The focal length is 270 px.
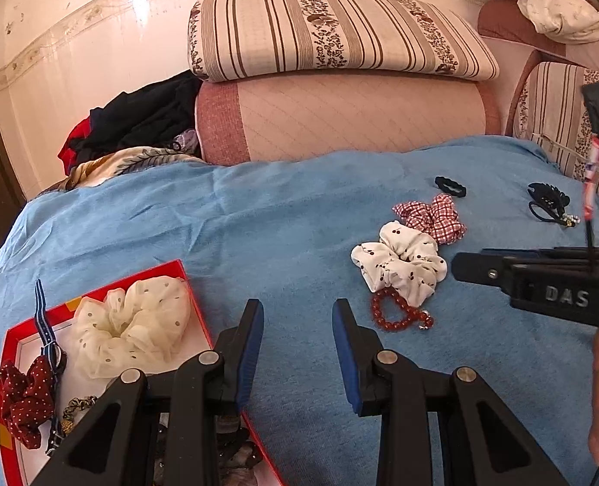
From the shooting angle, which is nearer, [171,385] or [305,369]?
[171,385]

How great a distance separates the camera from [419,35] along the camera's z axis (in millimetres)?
416

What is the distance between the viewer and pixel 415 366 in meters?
0.071

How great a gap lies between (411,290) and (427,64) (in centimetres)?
50.0

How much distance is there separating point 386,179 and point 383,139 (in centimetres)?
19.0

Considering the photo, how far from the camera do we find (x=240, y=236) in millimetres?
313

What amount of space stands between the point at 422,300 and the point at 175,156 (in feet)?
1.691

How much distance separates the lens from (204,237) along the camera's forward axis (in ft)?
1.011

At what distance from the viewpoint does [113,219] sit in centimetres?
36.2

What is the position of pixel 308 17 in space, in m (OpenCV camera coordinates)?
(0.019, -0.456, 0.393)

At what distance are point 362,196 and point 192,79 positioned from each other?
0.523 meters

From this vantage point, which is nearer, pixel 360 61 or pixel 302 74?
pixel 360 61

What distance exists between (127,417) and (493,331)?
269mm

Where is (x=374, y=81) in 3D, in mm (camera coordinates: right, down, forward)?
(162, -347, 477)

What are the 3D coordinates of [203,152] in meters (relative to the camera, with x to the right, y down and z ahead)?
(-0.212, -0.200, 0.540)

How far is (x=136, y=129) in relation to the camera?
50.6cm

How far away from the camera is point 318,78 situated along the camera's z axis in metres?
0.466

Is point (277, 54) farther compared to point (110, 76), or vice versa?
point (110, 76)

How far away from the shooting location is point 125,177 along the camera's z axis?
0.438 m

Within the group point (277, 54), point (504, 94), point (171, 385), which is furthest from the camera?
point (504, 94)

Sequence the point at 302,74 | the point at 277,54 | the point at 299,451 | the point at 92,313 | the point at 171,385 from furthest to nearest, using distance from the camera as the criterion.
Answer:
the point at 302,74 → the point at 277,54 → the point at 92,313 → the point at 299,451 → the point at 171,385

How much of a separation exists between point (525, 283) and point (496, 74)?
715 millimetres

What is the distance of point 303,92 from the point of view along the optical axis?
1.553ft
